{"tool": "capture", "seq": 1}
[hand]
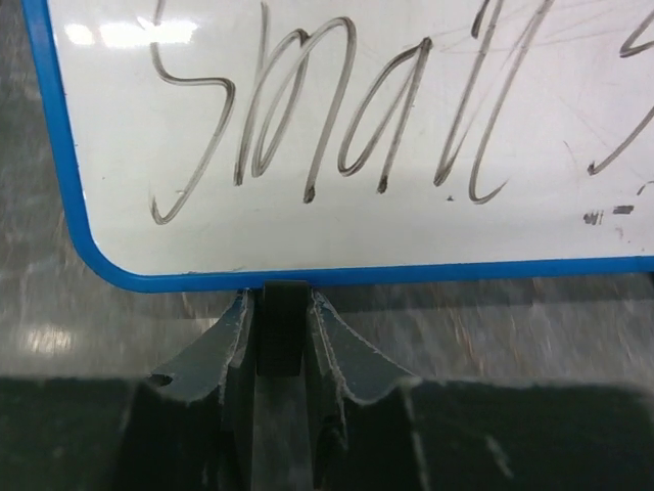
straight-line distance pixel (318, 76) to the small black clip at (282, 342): 77 millimetres.
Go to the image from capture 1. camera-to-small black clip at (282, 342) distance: 134 millimetres.
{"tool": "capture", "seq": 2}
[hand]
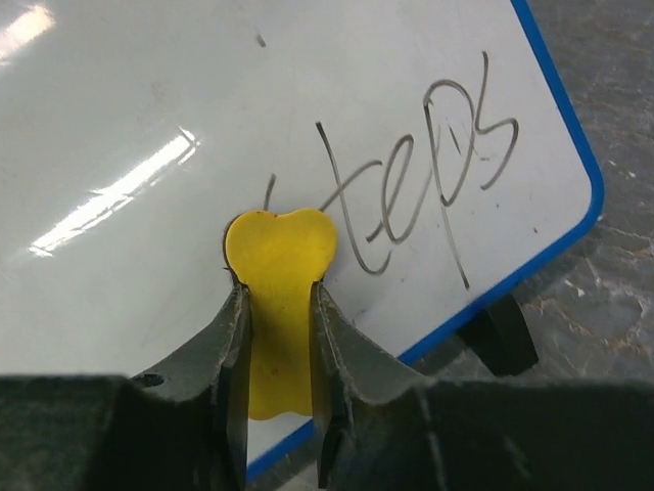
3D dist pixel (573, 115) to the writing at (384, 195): 88 millimetres.
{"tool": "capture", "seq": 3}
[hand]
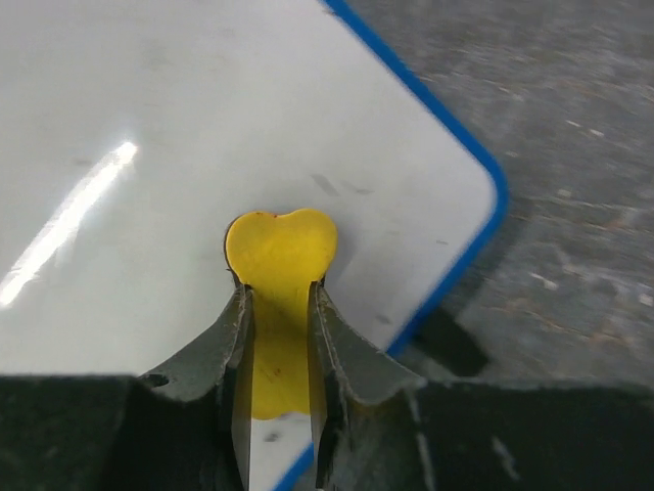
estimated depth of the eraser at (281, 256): 143 millimetres.
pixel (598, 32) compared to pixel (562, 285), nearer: Pixel (562, 285).
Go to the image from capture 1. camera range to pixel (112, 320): 143 millimetres.
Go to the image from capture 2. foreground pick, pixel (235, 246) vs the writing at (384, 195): Pixel (235, 246).
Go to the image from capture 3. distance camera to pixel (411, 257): 168 millimetres.
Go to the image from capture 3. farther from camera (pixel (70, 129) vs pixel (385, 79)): Pixel (385, 79).
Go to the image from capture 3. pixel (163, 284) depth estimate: 151 millimetres.
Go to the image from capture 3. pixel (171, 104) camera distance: 147 millimetres.
